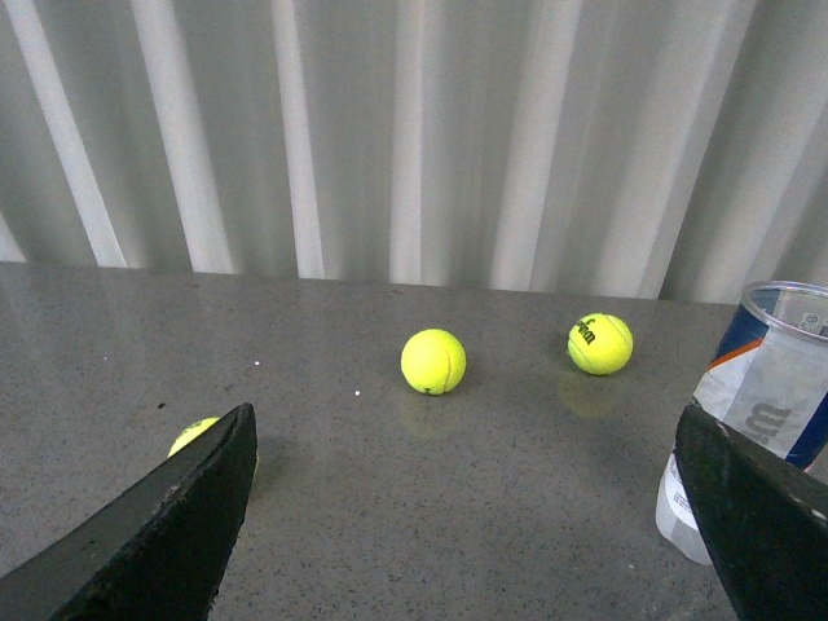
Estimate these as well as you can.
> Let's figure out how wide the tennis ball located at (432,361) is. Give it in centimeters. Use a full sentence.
To fit around the tennis ball located at (432,361), the fingers should spread 6.5 cm.
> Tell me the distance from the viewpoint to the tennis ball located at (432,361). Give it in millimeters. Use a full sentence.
The camera sees the tennis ball located at (432,361) at a depth of 505 mm.
